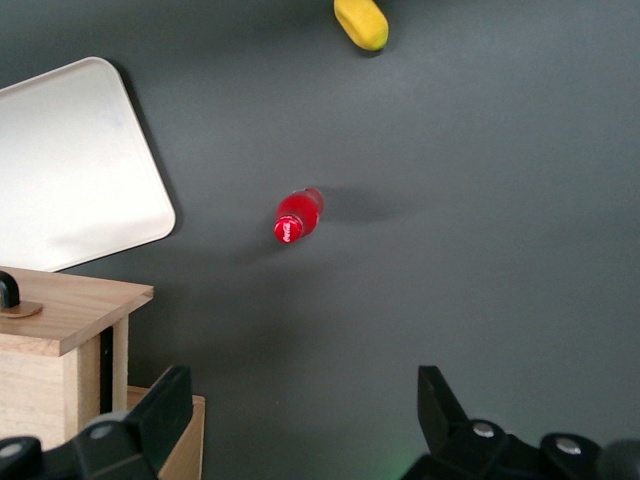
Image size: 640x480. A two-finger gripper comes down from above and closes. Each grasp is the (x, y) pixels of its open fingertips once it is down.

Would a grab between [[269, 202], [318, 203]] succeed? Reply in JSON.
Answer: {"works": false, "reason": "slips"}

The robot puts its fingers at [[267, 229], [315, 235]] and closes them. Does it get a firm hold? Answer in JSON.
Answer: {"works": true}

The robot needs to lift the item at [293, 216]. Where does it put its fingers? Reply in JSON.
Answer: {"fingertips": [[287, 190], [303, 254]]}

